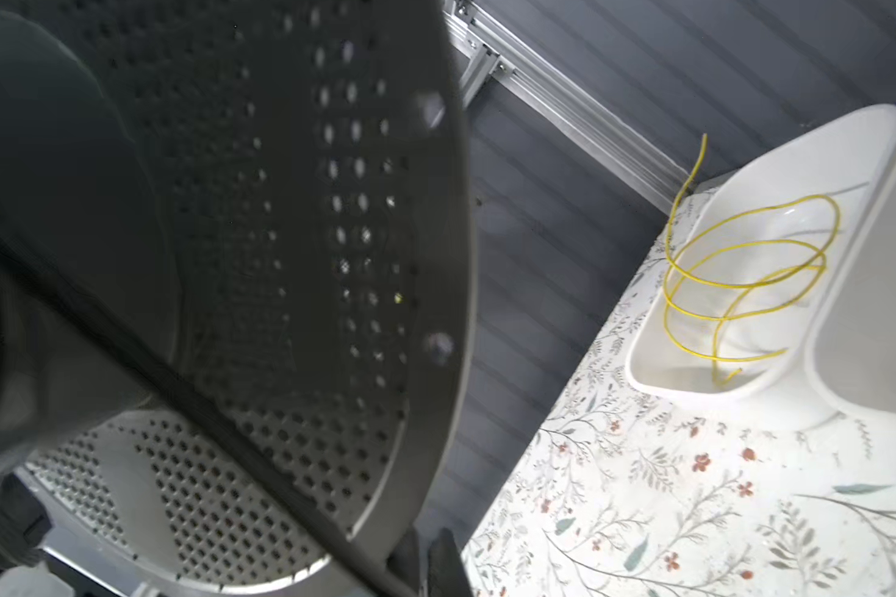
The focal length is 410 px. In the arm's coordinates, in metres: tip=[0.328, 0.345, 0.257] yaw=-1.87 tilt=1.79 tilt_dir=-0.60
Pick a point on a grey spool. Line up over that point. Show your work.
Grey spool: pixel (274, 74)
Going straight down, the gripper lands: below the picture
Error right in the picture ≈ 0.057 m
Error up in the picture ≈ -0.024 m, after correcting for the viewing angle (in raw pixels, the point is above the landing spot)
Picture right, in the arm's axes = (cos(yaw), sin(yaw)) = (cos(-1.87), sin(-1.87)) = (-0.295, -0.956)
Picture up, in the arm's axes = (-sin(yaw), cos(yaw)) = (0.956, -0.295)
Move = error right * picture right + error up * picture up = 0.057 * (-0.295, -0.956) + (-0.024) * (0.956, -0.295) = (-0.040, -0.047) m
New position = tip + move = (0.328, 0.345) + (-0.040, -0.047) = (0.288, 0.298) m
Distance to move = sqrt((-0.040)^2 + (-0.047)^2) = 0.062 m
Lined up to begin with (within 0.02 m)? 0.062 >= 0.02, so no
